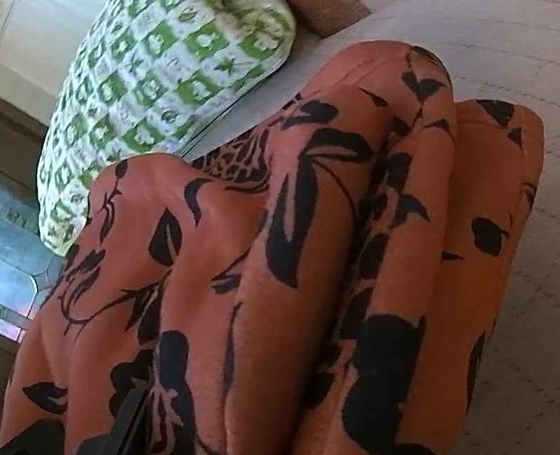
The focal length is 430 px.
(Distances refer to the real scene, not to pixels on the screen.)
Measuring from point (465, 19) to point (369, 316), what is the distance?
1.106 ft

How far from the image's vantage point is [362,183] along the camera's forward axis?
0.098m

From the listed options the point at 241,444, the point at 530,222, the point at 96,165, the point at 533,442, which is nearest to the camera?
the point at 241,444

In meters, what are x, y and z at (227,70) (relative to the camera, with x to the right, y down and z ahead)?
(-0.055, -0.177, 0.457)

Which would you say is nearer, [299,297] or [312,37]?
[299,297]

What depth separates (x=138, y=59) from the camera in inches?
18.76

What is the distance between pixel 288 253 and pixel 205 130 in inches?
18.96

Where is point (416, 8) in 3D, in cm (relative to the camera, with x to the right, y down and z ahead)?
(14.1, -22.5, 38.0)

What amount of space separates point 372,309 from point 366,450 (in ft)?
0.085

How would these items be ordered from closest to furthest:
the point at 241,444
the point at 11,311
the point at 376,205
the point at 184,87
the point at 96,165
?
the point at 241,444, the point at 376,205, the point at 184,87, the point at 96,165, the point at 11,311

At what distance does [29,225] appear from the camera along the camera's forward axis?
100.2 cm

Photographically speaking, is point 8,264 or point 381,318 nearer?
point 381,318

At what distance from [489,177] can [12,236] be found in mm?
1135

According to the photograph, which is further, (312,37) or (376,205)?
(312,37)

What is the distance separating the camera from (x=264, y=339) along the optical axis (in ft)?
0.258

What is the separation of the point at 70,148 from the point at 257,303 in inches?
22.08

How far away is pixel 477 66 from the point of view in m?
0.269

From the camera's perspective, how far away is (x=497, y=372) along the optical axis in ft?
0.471

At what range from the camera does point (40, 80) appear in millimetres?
1046

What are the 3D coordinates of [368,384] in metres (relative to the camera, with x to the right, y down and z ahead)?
(0.016, 0.026, 0.069)

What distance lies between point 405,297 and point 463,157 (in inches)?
1.95

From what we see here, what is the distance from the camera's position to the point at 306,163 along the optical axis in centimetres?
9.6

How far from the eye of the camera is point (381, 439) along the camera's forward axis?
6.5 centimetres
